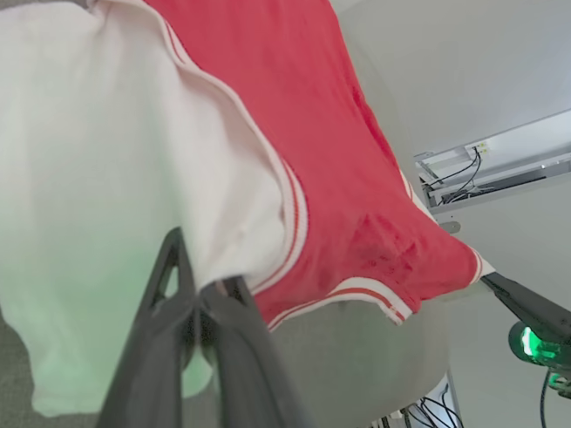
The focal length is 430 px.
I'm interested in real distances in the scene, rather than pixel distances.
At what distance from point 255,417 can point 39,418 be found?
0.120 metres

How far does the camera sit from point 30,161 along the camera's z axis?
124 millimetres

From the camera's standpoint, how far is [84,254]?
4.94 inches

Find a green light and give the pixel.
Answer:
[526,343]

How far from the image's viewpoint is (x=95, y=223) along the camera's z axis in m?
0.128

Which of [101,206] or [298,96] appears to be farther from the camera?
[298,96]

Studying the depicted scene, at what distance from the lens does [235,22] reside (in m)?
0.220

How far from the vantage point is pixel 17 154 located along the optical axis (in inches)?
4.80

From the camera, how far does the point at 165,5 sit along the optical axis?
0.175 meters

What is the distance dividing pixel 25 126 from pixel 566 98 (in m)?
1.380

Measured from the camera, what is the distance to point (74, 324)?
0.124 m

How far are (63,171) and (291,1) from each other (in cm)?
23.1

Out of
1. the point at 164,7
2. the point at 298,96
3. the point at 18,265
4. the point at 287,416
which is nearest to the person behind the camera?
the point at 287,416

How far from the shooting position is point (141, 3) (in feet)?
0.523

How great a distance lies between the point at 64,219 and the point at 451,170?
162.0cm

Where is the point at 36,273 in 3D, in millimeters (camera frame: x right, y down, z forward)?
(-76, 19, 122)

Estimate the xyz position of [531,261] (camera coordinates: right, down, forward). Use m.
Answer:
(0.624, 0.119, 1.261)

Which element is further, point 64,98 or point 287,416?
point 64,98
